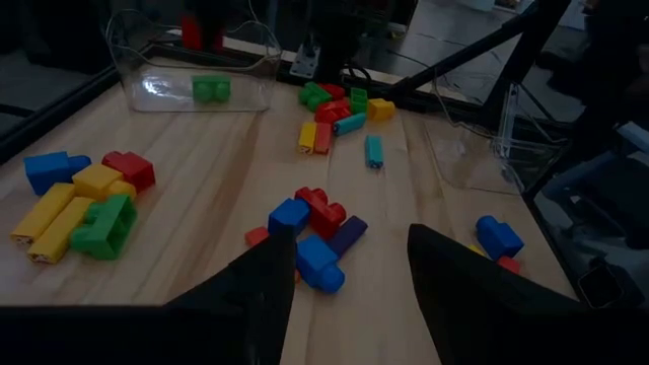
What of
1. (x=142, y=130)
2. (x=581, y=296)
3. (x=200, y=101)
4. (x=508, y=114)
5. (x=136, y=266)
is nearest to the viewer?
(x=136, y=266)

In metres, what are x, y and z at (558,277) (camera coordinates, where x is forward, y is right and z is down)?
(0.431, 0.307, 0.121)

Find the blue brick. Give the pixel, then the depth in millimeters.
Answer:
(315, 261), 337 millimeters

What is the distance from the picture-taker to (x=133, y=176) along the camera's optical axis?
0.377m

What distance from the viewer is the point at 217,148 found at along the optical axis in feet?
1.612

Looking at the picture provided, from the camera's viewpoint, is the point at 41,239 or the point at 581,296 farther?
the point at 581,296

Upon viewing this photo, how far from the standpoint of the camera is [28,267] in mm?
305

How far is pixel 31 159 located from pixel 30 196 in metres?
0.041

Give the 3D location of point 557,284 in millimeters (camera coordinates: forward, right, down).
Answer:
(421, 298, 128)

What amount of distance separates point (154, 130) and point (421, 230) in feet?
1.637

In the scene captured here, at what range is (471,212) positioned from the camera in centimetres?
49.7

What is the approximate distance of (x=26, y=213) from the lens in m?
0.347

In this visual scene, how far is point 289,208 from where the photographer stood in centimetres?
38.4

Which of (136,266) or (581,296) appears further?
(581,296)

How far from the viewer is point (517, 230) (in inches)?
19.14

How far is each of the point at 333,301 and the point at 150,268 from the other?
0.617 feet

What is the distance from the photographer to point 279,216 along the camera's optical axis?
0.371m

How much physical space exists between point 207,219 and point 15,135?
26.9cm
